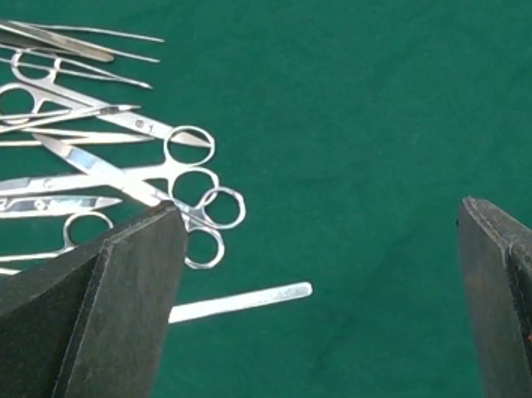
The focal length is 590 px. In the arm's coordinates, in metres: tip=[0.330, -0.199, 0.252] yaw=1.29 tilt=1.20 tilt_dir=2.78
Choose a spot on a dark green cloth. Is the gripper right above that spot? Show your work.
Dark green cloth: pixel (380, 68)
Going straight down, the gripper lands at: (261, 283)
Error right in the image ≈ 0.080 m
Error up in the image ≈ 0.150 m
Image right, in the arm's axes = (cos(yaw), sin(yaw)) = (cos(1.29), sin(1.29)) = (0.277, 0.961)
Image up, in the arm's axes = (-sin(yaw), cos(yaw)) = (-0.961, 0.277)
Move = error right × image right + error up × image up = 0.080 × (0.277, 0.961) + 0.150 × (-0.961, 0.277) = (-0.122, 0.118) m
Target = tip + move = (0.330, -0.199) + (-0.122, 0.118) = (0.208, -0.081) m
Distance to move = √((-0.122)² + 0.118²) = 0.170 m
Lined up (within 0.02 m)? 0.170 ≥ 0.02, so no
